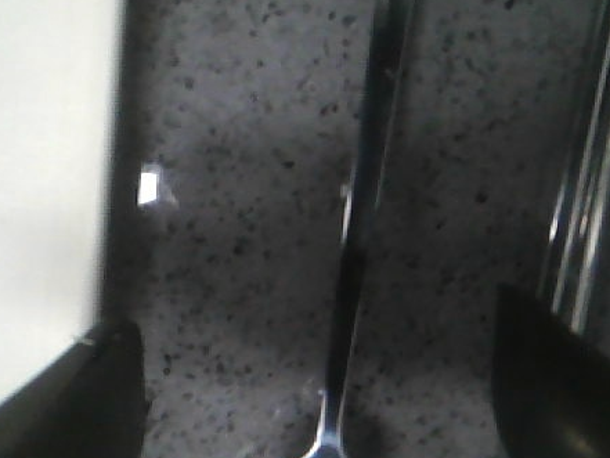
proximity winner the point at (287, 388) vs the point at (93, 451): the point at (93, 451)
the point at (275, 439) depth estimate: 165 mm
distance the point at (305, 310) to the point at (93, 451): 69 mm
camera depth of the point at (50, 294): 154 mm
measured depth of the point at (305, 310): 157 mm
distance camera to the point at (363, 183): 150 mm
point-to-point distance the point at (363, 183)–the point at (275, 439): 64 mm
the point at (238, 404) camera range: 163 mm
